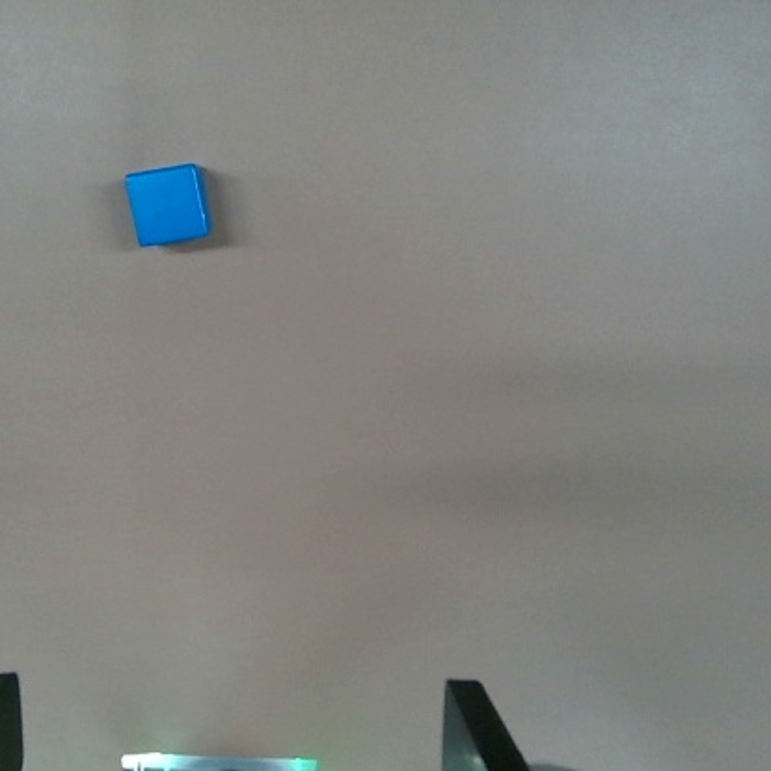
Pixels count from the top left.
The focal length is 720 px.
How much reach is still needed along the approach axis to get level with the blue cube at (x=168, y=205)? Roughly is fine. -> about 14 in
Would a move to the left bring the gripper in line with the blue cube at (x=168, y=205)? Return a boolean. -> true
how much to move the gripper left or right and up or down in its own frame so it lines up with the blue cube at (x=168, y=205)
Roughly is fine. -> left 3 in / up 7 in
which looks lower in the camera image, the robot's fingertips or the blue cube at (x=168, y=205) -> the robot's fingertips
